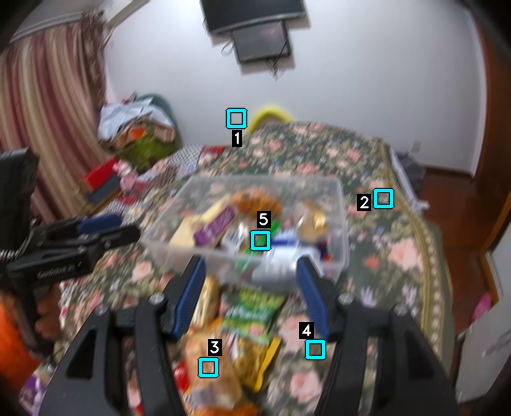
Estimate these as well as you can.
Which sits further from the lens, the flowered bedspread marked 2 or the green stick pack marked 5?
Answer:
flowered bedspread
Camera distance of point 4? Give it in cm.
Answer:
16.9
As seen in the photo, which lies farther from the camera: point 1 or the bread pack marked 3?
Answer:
point 1
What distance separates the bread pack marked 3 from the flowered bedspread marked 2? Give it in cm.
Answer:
46.4
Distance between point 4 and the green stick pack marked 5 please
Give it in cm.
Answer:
14.9
